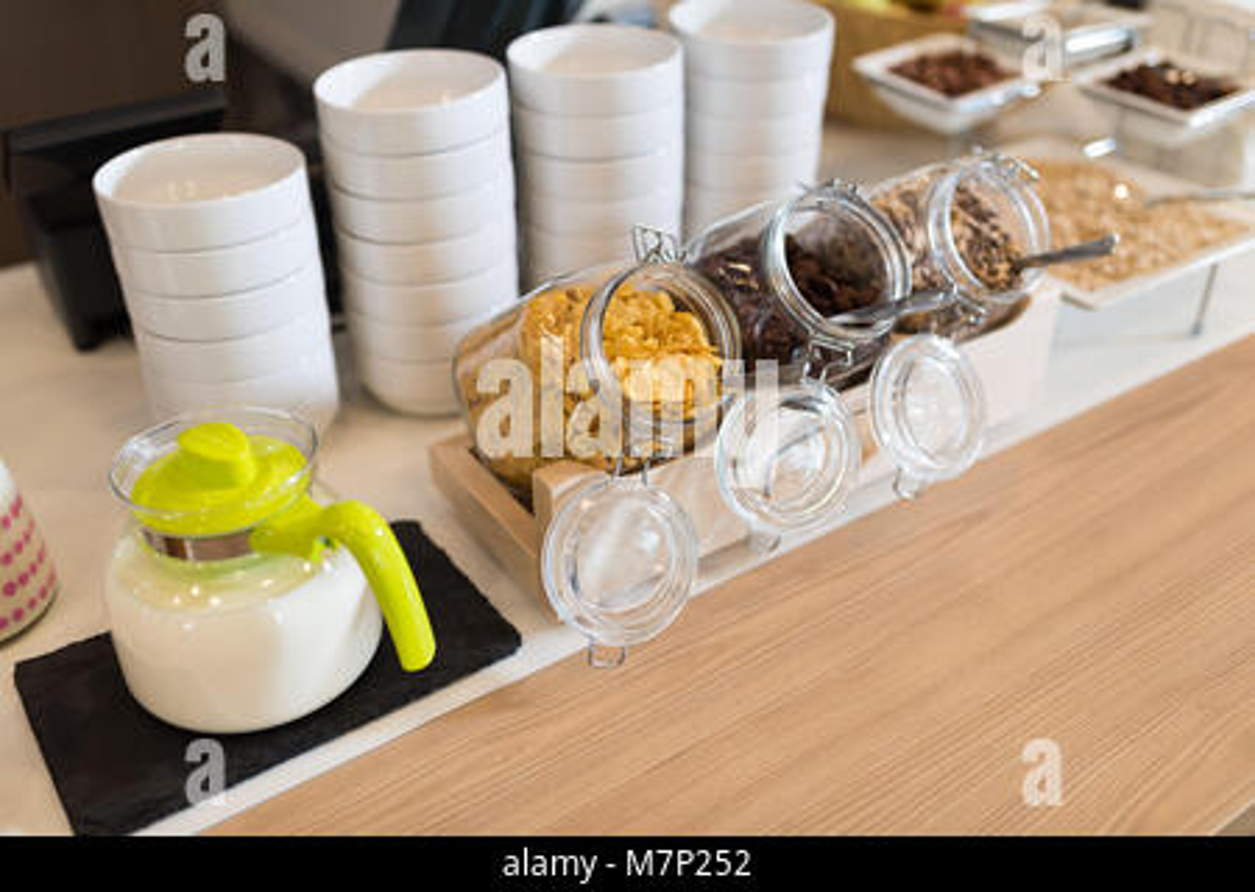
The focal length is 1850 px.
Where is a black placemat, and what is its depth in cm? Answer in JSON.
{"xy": [154, 756], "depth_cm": 98.0}
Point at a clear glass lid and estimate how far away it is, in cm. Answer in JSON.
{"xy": [620, 561], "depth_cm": 105.9}
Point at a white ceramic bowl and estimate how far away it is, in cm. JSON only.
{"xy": [202, 190], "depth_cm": 116.3}
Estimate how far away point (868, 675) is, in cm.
104.8
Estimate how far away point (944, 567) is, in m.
1.13
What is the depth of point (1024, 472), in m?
1.21
